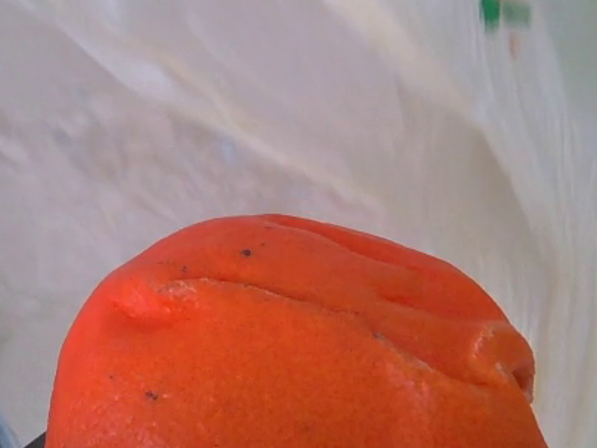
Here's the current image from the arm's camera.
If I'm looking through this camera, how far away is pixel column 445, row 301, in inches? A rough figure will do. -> 3 inches.
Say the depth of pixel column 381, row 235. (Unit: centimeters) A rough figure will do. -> 28 centimeters.
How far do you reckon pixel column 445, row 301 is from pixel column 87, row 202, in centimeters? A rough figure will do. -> 31 centimeters.
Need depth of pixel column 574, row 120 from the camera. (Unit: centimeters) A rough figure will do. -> 26 centimeters.
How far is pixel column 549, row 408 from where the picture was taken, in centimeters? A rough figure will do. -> 24 centimeters.
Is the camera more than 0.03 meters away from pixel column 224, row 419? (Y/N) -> Y.
